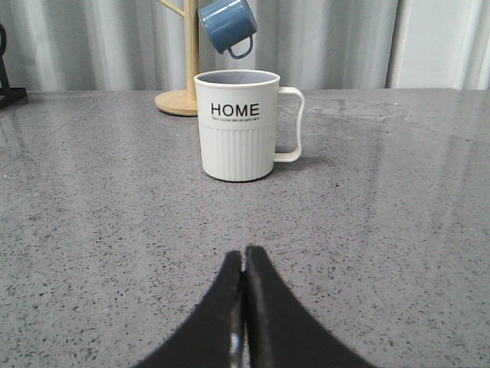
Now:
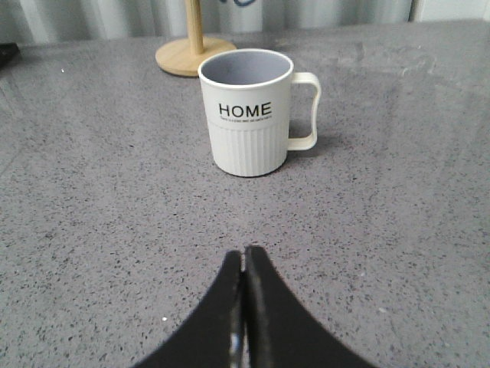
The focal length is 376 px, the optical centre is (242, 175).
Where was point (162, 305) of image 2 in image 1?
[141, 271]
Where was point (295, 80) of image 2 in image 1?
[282, 90]
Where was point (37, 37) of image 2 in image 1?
[46, 87]
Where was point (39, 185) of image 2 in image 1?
[29, 183]
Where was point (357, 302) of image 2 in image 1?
[340, 272]
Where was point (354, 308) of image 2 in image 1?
[336, 277]
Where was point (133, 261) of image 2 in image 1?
[116, 238]
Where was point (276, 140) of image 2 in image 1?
[263, 145]
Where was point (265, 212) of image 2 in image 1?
[250, 207]
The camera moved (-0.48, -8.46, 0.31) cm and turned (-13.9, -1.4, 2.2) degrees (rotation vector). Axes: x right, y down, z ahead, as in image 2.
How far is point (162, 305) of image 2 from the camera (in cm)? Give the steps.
Same point in image 1: (141, 271)
Lens distortion: small
With the camera's turn undone = (141, 271) rotated by (13.9, 1.4, -2.2) degrees = (156, 181)
Shift in y = 181 - 305 = -124 px
Pixels from centre = 181 - 175 = 6 px
Depth = (focal length × move down - pixels from centre × move ahead) / shift = (376 × (-8.46) - 6 × 0.31) / (-124) = (-3180.96 - 1.86) / (-124) = -3182.82 / (-124) = 25.7 cm
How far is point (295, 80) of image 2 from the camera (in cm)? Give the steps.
Same point in image 1: (282, 90)
Lens distortion: small
With the camera's turn undone = (282, 90) rotated by (13.9, 1.4, -2.2) degrees = (290, -16)
Shift in y = -16 - 80 = -96 px
Pixels from centre = -16 - 175 = -191 px
Depth = (focal length × move down - pixels from centre × move ahead) / shift = (376 × (-8.46) - (-191) × 0.31) / (-96) = (-3180.96 - (-59.21)) / (-96) = -3121.75 / (-96) = 32.5 cm
